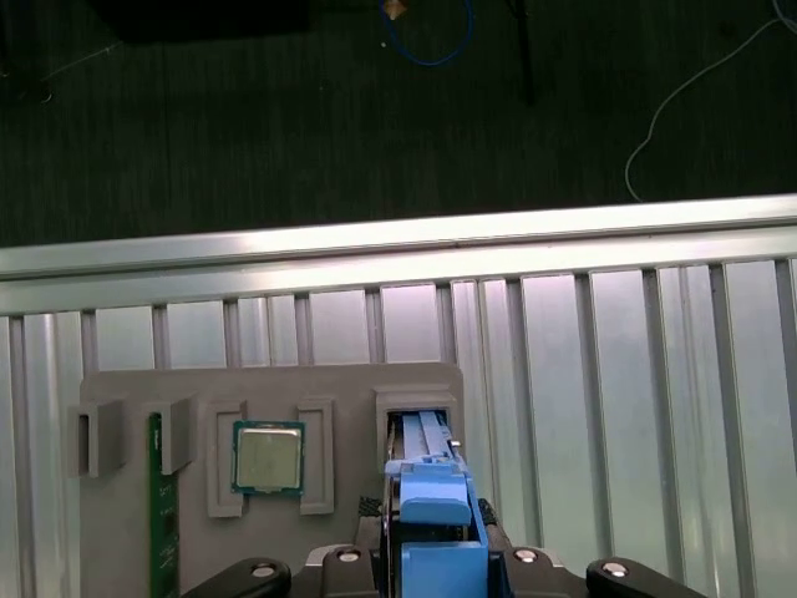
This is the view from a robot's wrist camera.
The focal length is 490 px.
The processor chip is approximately 3.5 centimeters in width.
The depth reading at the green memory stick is 24.2 centimeters.
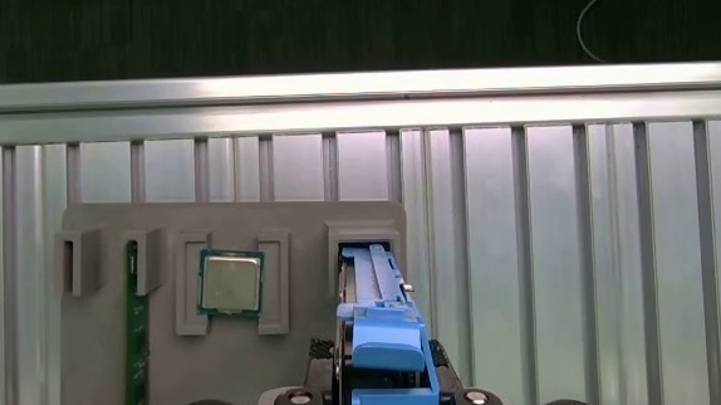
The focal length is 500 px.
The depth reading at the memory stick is 28.0 centimeters.
